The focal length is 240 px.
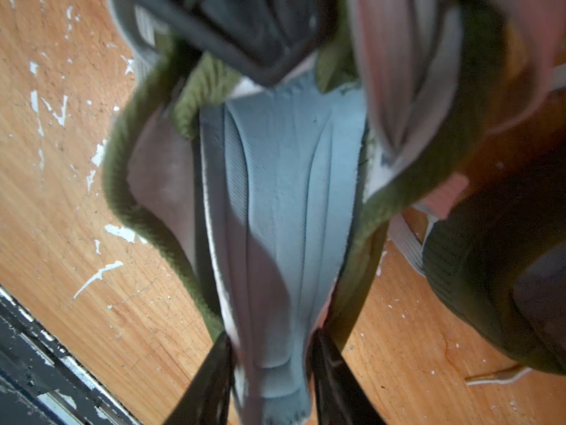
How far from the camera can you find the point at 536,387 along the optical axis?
0.191 meters

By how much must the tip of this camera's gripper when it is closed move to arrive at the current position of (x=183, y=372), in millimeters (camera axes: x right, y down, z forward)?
(-77, 70, 93)

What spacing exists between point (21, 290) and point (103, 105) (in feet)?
0.478

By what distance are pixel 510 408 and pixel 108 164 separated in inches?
12.06

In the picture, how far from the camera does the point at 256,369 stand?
0.282 feet

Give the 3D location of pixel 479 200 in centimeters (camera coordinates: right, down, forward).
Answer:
(10.5, -0.6, 13.2)

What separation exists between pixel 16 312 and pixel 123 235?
11.9 cm

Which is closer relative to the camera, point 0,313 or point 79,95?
point 79,95

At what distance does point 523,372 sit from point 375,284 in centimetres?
13.3

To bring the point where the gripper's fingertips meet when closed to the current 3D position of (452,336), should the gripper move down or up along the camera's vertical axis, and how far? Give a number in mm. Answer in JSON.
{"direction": "down", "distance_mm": 34}

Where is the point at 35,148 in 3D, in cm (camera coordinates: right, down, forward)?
(-14.8, -3.6, 13.6)

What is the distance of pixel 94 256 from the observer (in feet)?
0.519

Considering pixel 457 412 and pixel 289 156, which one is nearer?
pixel 289 156

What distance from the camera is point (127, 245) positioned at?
0.156 meters

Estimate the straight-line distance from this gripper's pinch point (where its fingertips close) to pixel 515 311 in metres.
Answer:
0.103

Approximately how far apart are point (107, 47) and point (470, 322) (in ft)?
0.746

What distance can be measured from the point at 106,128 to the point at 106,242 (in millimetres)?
70

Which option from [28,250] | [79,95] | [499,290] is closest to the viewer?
[499,290]

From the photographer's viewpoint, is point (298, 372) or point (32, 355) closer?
point (298, 372)

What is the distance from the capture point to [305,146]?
73mm

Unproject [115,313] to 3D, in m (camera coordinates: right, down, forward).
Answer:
(-0.124, 0.069, 0.172)

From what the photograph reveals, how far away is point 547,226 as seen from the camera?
100mm

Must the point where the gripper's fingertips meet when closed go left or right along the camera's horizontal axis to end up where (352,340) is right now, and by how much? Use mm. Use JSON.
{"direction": "right", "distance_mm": 54}

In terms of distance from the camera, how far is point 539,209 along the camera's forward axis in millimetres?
105

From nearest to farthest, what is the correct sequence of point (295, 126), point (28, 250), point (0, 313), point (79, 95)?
point (295, 126), point (79, 95), point (28, 250), point (0, 313)

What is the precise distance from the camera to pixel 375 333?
17.7cm

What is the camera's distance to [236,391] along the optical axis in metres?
0.069
